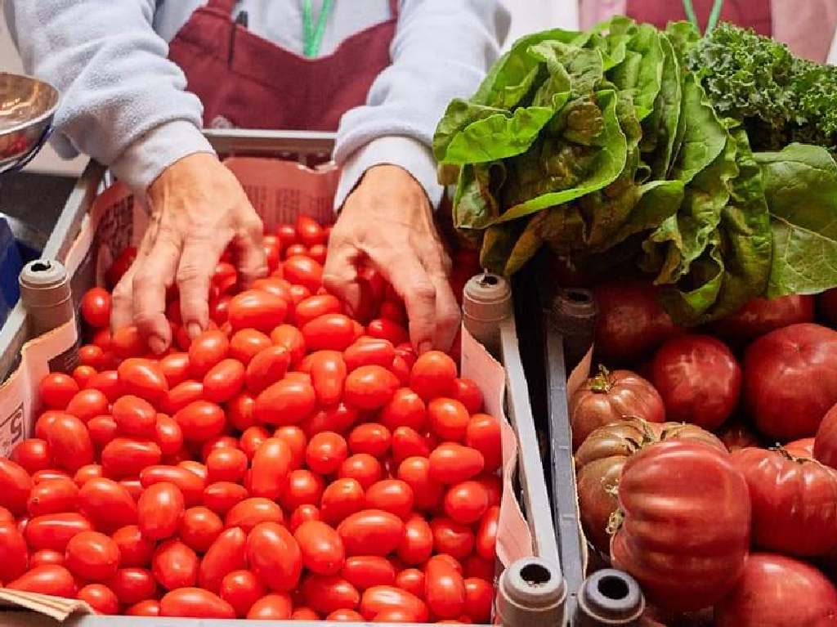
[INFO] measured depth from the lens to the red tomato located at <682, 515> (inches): 28.9
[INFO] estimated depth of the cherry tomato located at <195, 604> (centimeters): 80.3
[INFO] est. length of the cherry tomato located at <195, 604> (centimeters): 4.2
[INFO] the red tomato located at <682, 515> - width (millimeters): 87
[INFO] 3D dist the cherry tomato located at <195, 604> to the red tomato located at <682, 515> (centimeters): 27.3
